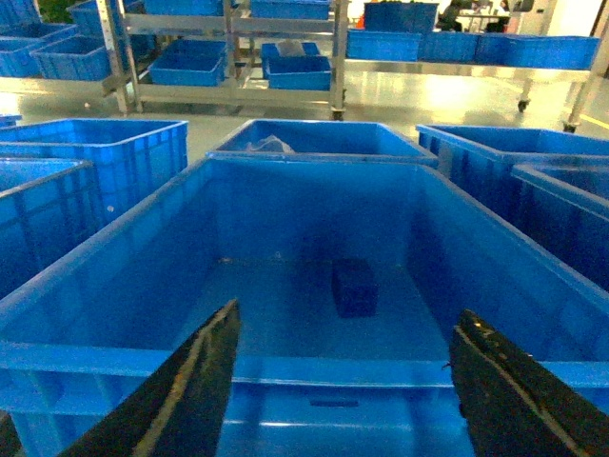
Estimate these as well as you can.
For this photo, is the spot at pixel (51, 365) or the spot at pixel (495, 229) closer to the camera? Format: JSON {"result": "spot at pixel (51, 365)"}
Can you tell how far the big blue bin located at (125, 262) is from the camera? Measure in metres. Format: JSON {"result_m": 0.293}
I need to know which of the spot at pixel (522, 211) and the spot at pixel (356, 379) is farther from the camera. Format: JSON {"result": "spot at pixel (522, 211)"}
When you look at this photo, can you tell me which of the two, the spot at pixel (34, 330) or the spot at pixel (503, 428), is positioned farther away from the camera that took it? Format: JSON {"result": "spot at pixel (34, 330)"}
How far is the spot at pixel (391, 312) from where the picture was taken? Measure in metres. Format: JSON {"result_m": 0.478}
